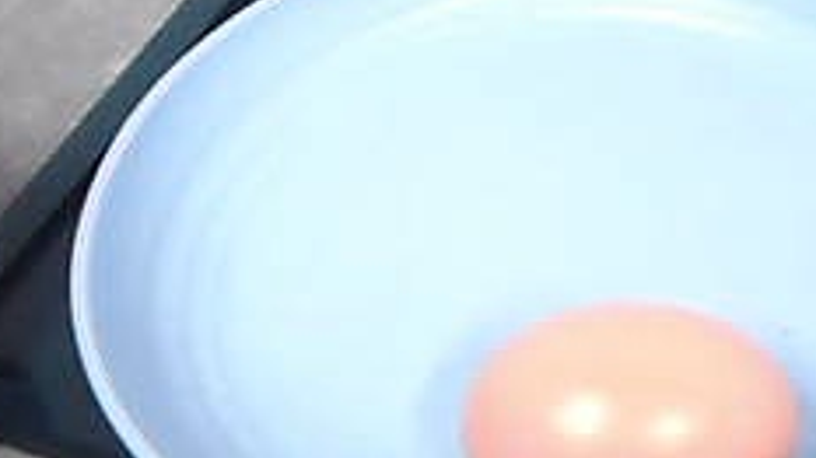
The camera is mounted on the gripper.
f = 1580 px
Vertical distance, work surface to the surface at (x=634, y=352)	45mm
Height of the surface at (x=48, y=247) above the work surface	0mm
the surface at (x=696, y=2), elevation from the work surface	20mm
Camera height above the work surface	260mm
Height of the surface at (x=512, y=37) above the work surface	15mm
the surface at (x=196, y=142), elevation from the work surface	23mm
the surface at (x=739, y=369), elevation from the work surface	41mm
